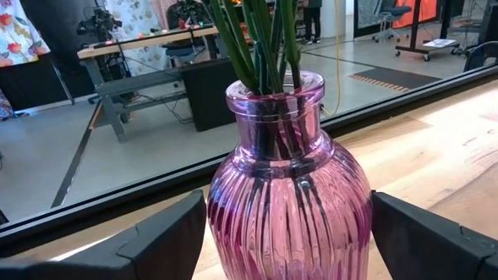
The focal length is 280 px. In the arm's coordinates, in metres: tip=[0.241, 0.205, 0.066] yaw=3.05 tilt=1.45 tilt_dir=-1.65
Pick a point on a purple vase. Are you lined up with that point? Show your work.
Purple vase: at (290, 205)
Going straight down, the gripper lands at: (289, 202)
Offset right in the picture ≈ -0.001 m
Offset up in the picture ≈ -0.020 m
Picture right, in the arm's axes = (cos(yaw), sin(yaw)) = (cos(3.05), sin(3.05)) = (-0.996, 0.091)
Picture up, in the arm's axes = (-sin(yaw), cos(yaw)) = (-0.091, -0.996)
Move = offset right × picture right + offset up × picture up = -0.001 × (-0.996, 0.091) + (-0.020) × (-0.091, -0.996) = (0.003, 0.020) m
New position = tip + move = (0.241, 0.205) + (0.003, 0.020) = (0.244, 0.225) m
Distance to move = √(0.003² + 0.020²) = 0.02022 m
Lined up (within 0.02 m)? 0.02022 ≥ 0.02, so no
